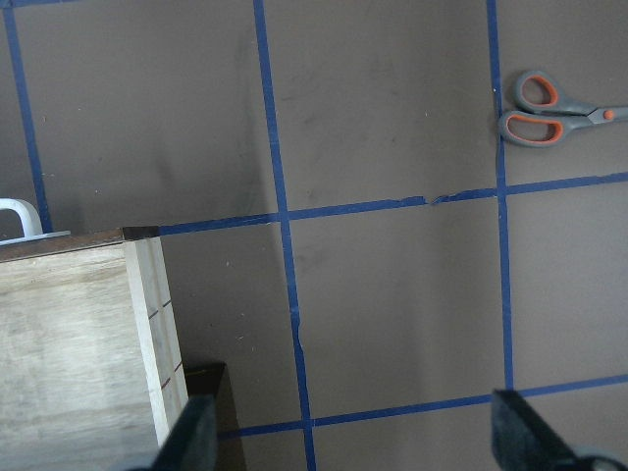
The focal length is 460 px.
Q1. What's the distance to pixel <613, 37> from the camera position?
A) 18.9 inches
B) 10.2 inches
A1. A)

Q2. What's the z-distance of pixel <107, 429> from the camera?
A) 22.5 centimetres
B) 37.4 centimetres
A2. B)

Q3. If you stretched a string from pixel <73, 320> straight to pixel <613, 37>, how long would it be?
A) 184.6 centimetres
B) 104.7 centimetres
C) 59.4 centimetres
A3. C)

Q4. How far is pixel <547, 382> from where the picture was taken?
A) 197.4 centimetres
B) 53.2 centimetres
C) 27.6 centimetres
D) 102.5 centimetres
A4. B)

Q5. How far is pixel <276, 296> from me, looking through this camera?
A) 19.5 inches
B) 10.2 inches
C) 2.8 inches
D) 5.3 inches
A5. A)

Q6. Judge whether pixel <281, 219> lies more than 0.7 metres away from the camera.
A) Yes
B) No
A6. B)

